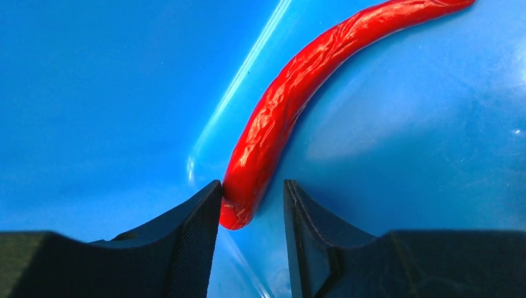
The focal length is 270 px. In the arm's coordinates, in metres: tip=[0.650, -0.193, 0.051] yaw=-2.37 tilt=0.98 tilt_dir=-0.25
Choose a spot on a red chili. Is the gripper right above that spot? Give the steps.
Red chili: pixel (393, 15)
Going straight down, the gripper lands at: (252, 185)
Offset right in the image ≈ 0.069 m
Offset up in the image ≈ 0.077 m
Image right, in the arm's axes = (cos(yaw), sin(yaw)) = (cos(-2.37), sin(-2.37)) = (-0.717, -0.697)
Image up, in the arm's axes = (-sin(yaw), cos(yaw)) = (0.697, -0.717)
Move = offset right · image right + offset up · image up = 0.069 · (-0.717, -0.697) + 0.077 · (0.697, -0.717) = (0.004, -0.103) m
New position = tip + move = (0.650, -0.193) + (0.004, -0.103) = (0.654, -0.296) m
Length of the move = √(0.004² + (-0.103)²) = 0.103 m
Lined up (within 0.02 m)? 0.103 ≥ 0.02, so no
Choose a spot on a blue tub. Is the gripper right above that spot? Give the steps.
Blue tub: pixel (136, 77)
Going straight down, the gripper lands at: (252, 185)
Offset right in the image ≈ -0.045 m
Offset up in the image ≈ 0.058 m
Image right, in the arm's axes = (cos(yaw), sin(yaw)) = (cos(-2.37), sin(-2.37)) = (-0.717, -0.697)
Image up, in the arm's axes = (-sin(yaw), cos(yaw)) = (0.697, -0.717)
Move = offset right · image right + offset up · image up = -0.045 · (-0.717, -0.697) + 0.058 · (0.697, -0.717) = (0.073, -0.010) m
New position = tip + move = (0.650, -0.193) + (0.073, -0.010) = (0.723, -0.203) m
Length of the move = √(0.073² + (-0.010)²) = 0.074 m
Lined up (within 0.02 m)? 0.074 ≥ 0.02, so no
